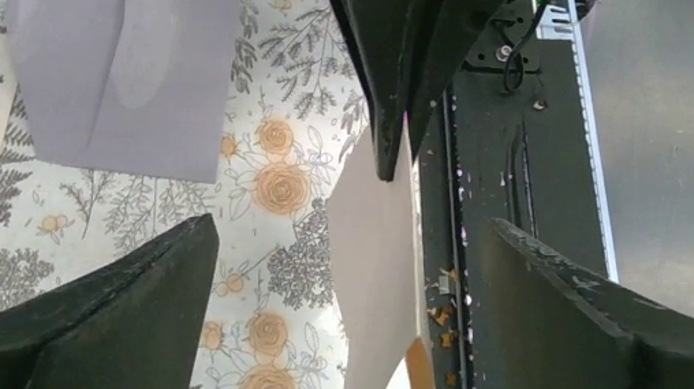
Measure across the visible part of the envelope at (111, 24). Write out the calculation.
Physical size ≈ 16.4 cm
Edges: (8, 8), (234, 44)
Size in the image = sqrt((234 - 8)^2 + (44 - 8)^2) = 229 px
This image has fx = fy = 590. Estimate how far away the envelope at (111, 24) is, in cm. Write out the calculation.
Depth = focal length * physical size / size in the image = 590 * 16.4 / 229 = 42.3 cm
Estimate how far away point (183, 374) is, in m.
0.117
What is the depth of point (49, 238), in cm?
40.5
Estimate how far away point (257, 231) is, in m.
0.432
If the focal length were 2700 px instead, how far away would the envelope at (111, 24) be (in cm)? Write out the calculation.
Depth = focal length * physical size / size in the image = 2700 * 16.4 / 229 = 193.4 cm
